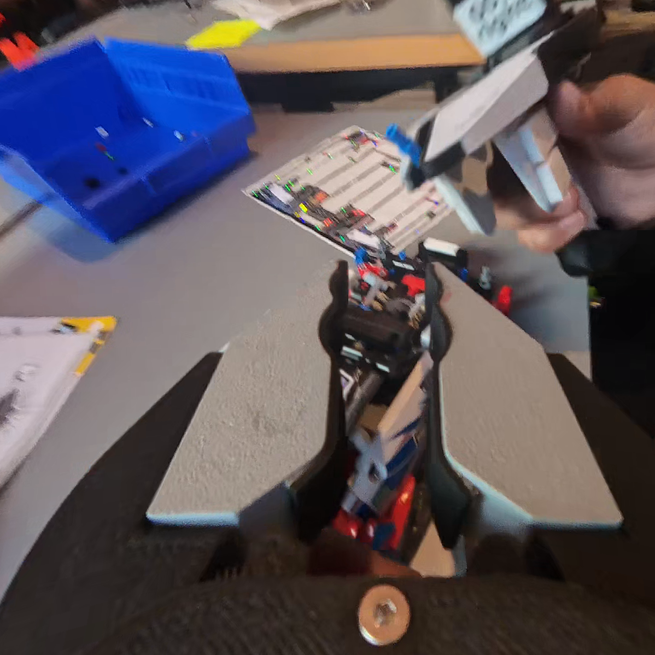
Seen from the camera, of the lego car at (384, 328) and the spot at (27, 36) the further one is the spot at (27, 36).
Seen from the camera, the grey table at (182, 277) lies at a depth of 40 centimeters.
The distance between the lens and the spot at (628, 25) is 198 centimeters.
